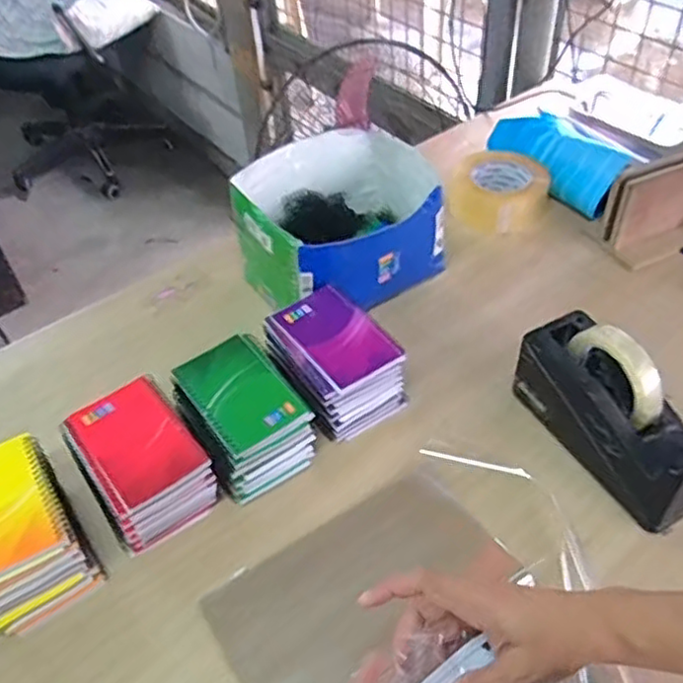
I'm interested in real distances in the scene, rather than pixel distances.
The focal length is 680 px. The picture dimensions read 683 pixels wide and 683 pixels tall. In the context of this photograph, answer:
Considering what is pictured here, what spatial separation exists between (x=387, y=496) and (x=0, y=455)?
0.379 m

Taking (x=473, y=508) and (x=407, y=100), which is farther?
(x=407, y=100)

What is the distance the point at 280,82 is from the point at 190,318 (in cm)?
177.1

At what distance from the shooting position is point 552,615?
432mm

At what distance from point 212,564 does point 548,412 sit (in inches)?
15.05

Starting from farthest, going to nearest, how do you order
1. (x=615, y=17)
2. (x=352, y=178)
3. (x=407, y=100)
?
(x=407, y=100), (x=615, y=17), (x=352, y=178)

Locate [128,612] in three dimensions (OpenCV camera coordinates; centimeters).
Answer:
(-19.6, 25.0, 62.5)

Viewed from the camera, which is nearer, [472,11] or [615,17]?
[615,17]

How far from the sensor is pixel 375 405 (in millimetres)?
734

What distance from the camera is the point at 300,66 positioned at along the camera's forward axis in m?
2.324

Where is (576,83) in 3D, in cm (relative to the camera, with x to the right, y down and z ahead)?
(47.6, -52.2, 136.9)

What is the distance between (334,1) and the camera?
6.711 ft

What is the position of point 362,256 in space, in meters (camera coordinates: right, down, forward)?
(0.025, -0.102, 0.806)

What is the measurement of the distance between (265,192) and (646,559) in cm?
63.1

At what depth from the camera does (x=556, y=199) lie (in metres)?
1.044

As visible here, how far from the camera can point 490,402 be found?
781 mm

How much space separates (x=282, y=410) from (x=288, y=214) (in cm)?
36.1

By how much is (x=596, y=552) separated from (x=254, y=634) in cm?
32.4

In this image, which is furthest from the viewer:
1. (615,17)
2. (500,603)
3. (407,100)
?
(407,100)

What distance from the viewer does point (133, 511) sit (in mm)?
624

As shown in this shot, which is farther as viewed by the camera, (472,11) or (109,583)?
(472,11)

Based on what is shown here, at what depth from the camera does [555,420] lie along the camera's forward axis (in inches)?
28.48

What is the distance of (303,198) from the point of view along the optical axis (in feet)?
3.095
